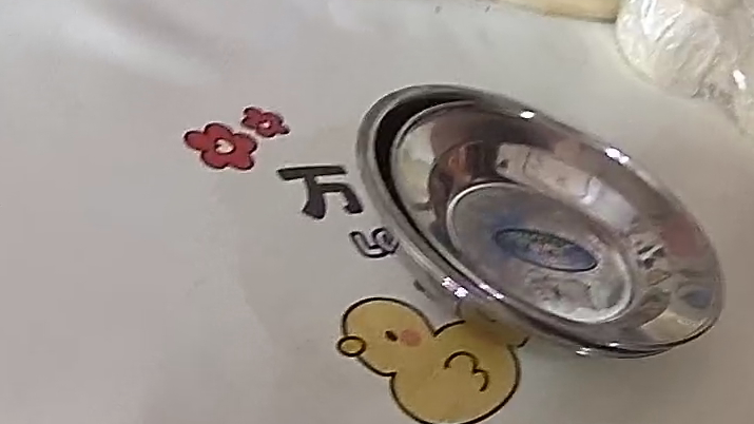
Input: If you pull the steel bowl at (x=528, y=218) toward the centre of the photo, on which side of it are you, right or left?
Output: left
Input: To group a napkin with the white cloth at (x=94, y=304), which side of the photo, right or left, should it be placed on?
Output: left
